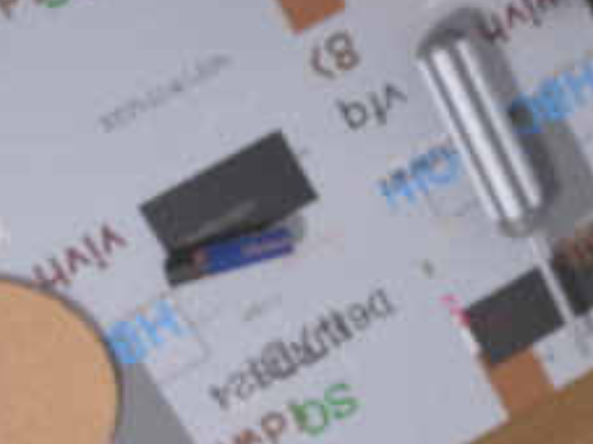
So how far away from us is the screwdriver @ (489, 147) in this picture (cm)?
30.4 centimetres
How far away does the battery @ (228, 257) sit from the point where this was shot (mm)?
317 millimetres
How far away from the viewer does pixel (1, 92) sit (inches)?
12.4 inches
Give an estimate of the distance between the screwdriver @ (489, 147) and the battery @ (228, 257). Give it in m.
0.097 metres
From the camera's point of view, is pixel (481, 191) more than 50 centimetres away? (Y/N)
N
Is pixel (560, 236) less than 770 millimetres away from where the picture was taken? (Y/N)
Y
